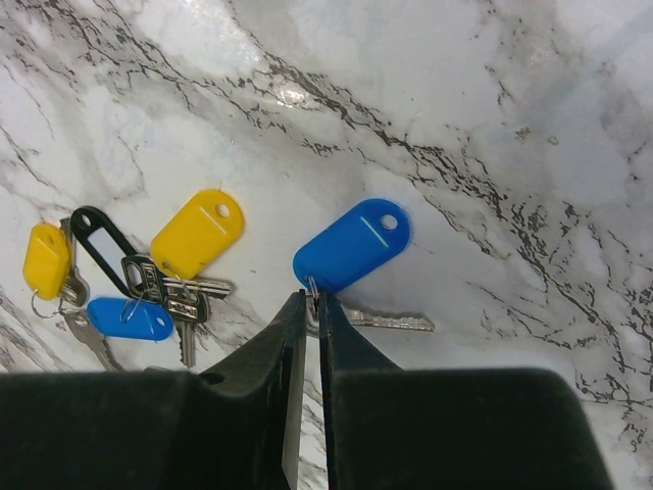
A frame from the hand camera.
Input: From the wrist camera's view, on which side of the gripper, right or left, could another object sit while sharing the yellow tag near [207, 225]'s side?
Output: left
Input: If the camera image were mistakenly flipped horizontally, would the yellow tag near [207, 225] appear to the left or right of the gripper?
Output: right
